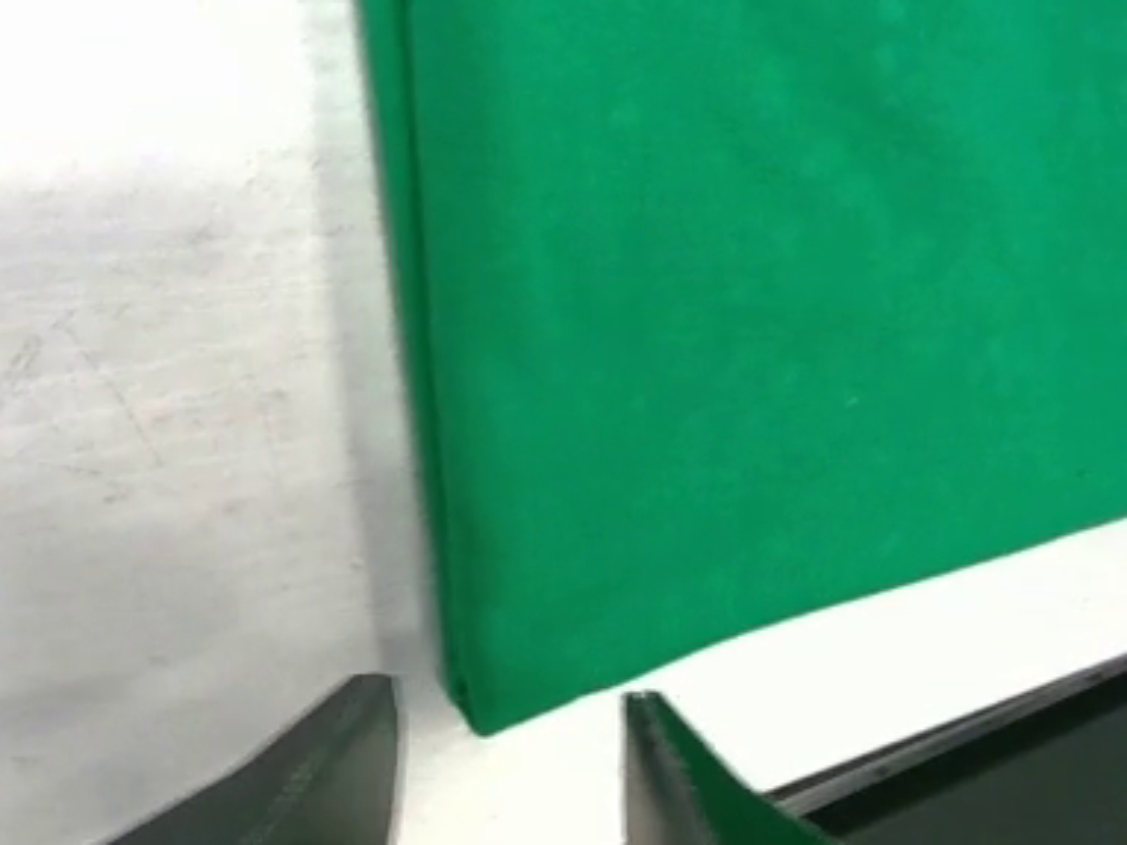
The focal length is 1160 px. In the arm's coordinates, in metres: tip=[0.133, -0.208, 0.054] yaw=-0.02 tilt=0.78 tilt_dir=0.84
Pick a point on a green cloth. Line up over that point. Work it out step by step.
Green cloth: pixel (875, 219)
Going straight down, the gripper lands at: (376, 619)
Offset right in the image ≈ 0.092 m
Offset up in the image ≈ 0.060 m
Image right, in the arm's axes = (cos(yaw), sin(yaw)) = (cos(-0.02), sin(-0.02)) = (1.000, -0.020)
Image up, in the arm's axes = (-sin(yaw), cos(yaw)) = (0.020, 1.000)
Move = offset right × image right + offset up × image up = 0.092 × (1.000, -0.020) + 0.060 × (0.020, 1.000) = (0.093, 0.058) m
Target = tip + move = (0.133, -0.208) + (0.093, 0.058) = (0.226, -0.150) m
Distance to move = √(0.093² + 0.058²) = 0.110 m
Already lined up (within 0.02 m)? 0.110 ≥ 0.02, so no
